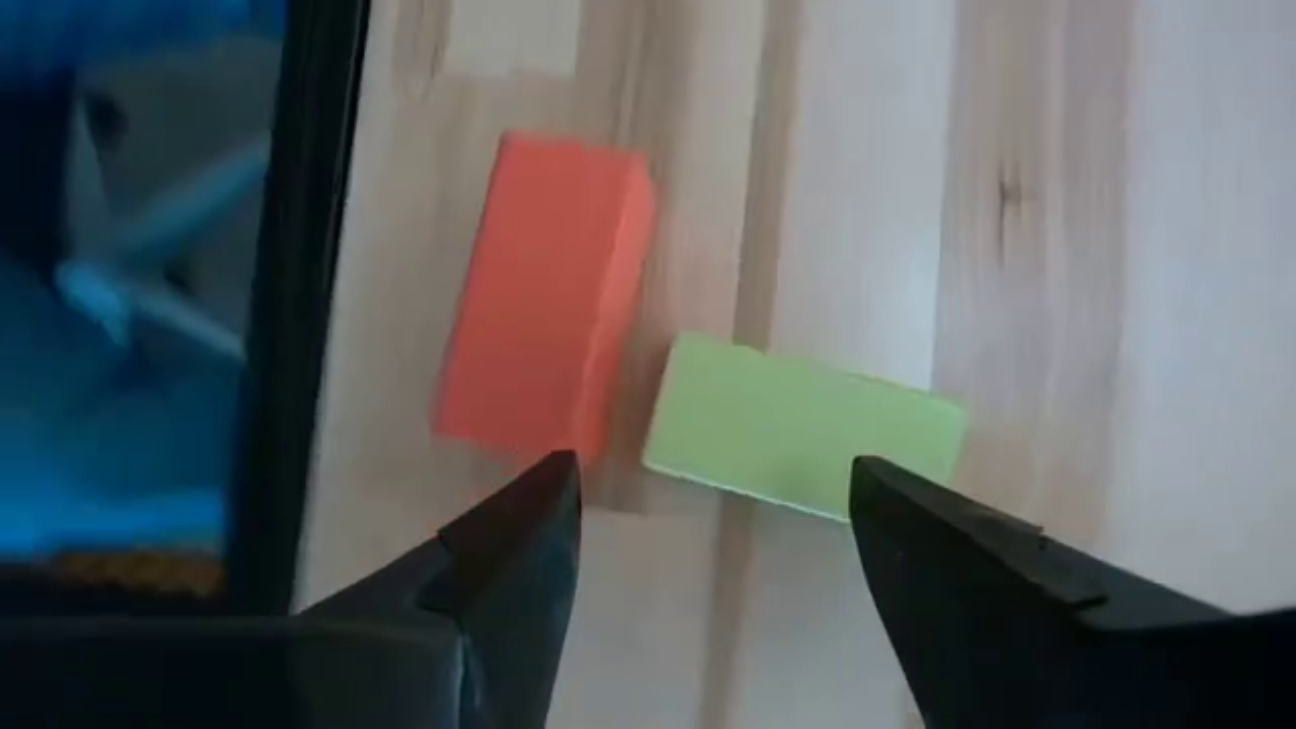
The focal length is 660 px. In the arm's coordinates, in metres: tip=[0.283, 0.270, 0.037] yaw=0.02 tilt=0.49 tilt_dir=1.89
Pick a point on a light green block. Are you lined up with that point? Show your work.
Light green block: pixel (800, 430)
Going straight down, the gripper lands at: (725, 472)
Error right in the image: about 0.014 m
Error up in the image: about 0.008 m
Image right, in the arm's axes = (cos(yaw), sin(yaw)) = (cos(0.02), sin(0.02)) = (1.000, 0.020)
Image up, in the arm's axes = (-sin(yaw), cos(yaw)) = (-0.020, 1.000)
Move = error right * image right + error up * image up = 0.014 * (1.000, 0.020) + 0.008 * (-0.020, 1.000) = (0.014, 0.008) m
New position = tip + move = (0.283, 0.270) + (0.014, 0.008) = (0.297, 0.278) m
Length of the move = sqrt(0.014^2 + 0.008^2) = 0.016 m
Lined up (within 0.02 m)? 0.016 < 0.02, so yes
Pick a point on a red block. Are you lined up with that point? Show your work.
Red block: pixel (543, 294)
Going straight down, the gripper lands at: (725, 472)
Error right in the image: about -0.033 m
Error up in the image: about 0.033 m
Image right, in the arm's axes = (cos(yaw), sin(yaw)) = (cos(0.02), sin(0.02)) = (1.000, 0.020)
Image up, in the arm's axes = (-sin(yaw), cos(yaw)) = (-0.020, 1.000)
Move = error right * image right + error up * image up = -0.033 * (1.000, 0.020) + 0.033 * (-0.020, 1.000) = (-0.034, 0.032) m
New position = tip + move = (0.283, 0.270) + (-0.034, 0.032) = (0.249, 0.302) m
Length of the move = sqrt((-0.034)^2 + 0.032^2) = 0.047 m
Lined up (within 0.02 m)? 0.047 >= 0.02, so no
